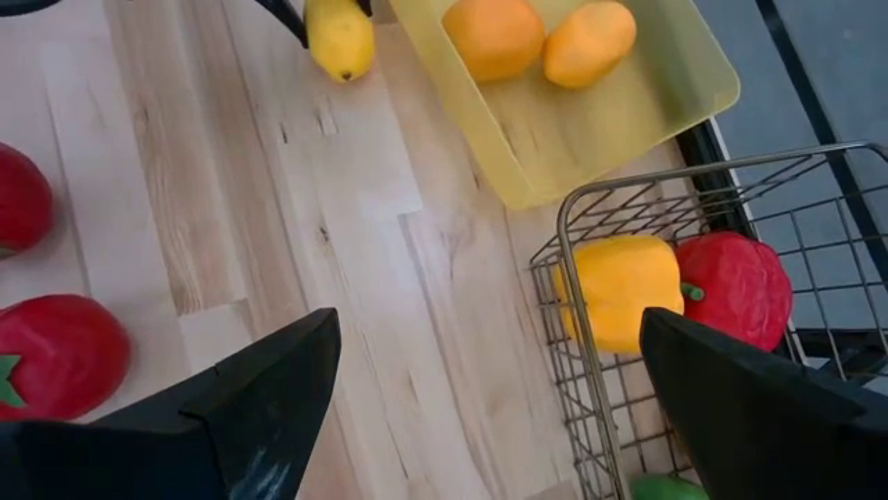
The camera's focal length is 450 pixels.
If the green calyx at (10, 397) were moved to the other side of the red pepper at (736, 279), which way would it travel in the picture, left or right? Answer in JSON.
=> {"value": "right"}
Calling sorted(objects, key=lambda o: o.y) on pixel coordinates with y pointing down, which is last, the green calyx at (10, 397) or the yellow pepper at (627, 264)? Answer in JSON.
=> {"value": "the green calyx"}
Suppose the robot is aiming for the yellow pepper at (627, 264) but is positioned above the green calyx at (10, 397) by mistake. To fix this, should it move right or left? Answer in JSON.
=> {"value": "right"}
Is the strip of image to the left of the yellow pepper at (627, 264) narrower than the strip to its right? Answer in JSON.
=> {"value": "no"}
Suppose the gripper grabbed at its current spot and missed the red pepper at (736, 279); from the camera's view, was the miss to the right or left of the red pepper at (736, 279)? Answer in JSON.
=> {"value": "left"}
